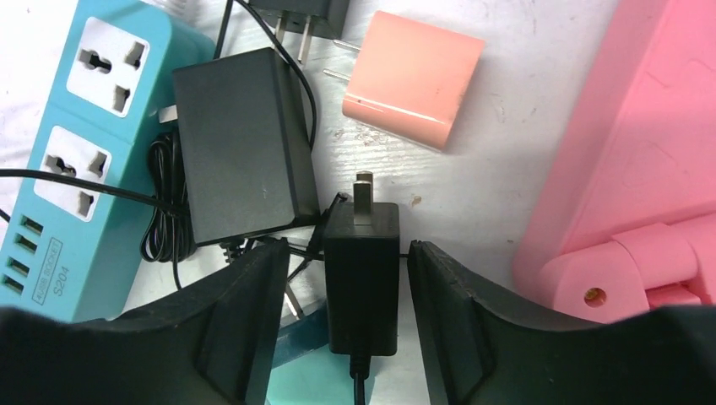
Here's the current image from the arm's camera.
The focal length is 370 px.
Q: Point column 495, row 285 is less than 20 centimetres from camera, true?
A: Yep
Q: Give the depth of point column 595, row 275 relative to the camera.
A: ~10.2 centimetres
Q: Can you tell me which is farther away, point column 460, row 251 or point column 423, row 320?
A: Point column 460, row 251
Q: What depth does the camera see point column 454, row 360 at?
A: ~8.8 centimetres
